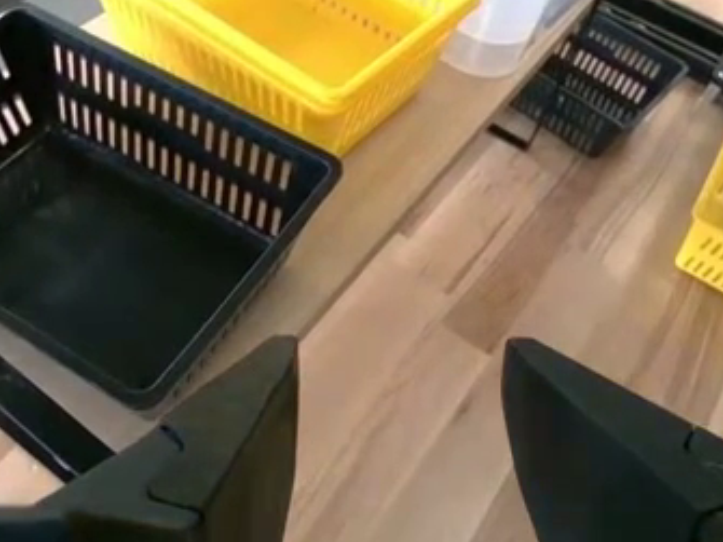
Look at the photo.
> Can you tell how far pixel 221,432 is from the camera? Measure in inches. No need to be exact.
3 in.
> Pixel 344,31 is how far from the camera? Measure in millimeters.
383 mm.
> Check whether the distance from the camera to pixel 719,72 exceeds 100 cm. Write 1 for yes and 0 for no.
0
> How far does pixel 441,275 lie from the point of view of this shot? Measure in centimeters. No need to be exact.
48 cm.
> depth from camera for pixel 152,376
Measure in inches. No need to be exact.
10 in.
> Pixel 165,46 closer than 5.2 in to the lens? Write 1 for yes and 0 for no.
0
